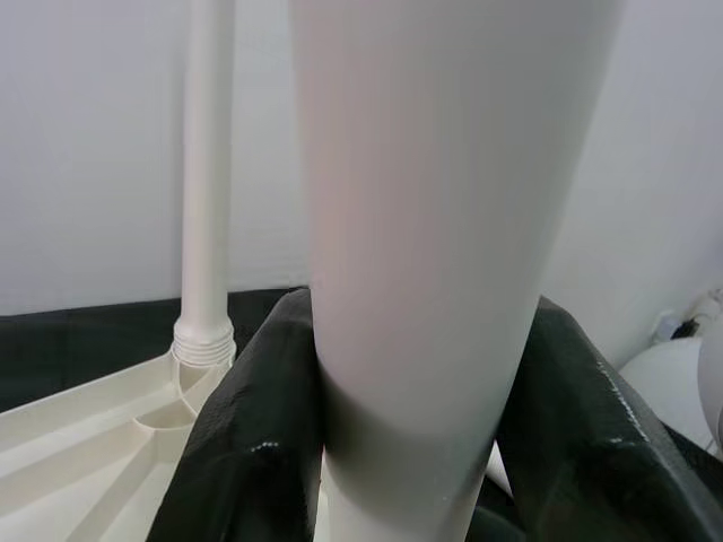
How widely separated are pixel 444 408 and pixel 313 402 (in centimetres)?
1.8

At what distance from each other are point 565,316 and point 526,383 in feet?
0.044

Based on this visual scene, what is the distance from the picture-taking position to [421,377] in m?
0.060

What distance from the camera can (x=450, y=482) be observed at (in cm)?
7.1

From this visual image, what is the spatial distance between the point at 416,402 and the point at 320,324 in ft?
0.055

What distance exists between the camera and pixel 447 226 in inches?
2.09

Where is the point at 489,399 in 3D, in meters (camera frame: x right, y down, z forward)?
(0.018, 0.018, 0.066)

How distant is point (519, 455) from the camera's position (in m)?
0.064

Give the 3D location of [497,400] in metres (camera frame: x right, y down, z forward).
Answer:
(0.019, 0.019, 0.067)

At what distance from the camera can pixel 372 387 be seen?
6.3cm

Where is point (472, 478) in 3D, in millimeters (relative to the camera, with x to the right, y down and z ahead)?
(17, 33, 74)

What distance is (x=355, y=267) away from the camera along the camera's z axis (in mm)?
56

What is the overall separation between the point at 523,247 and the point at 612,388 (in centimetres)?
2.2

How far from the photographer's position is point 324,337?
0.212 feet

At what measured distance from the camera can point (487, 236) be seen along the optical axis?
5.4 centimetres

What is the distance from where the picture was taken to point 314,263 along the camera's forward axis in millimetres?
62
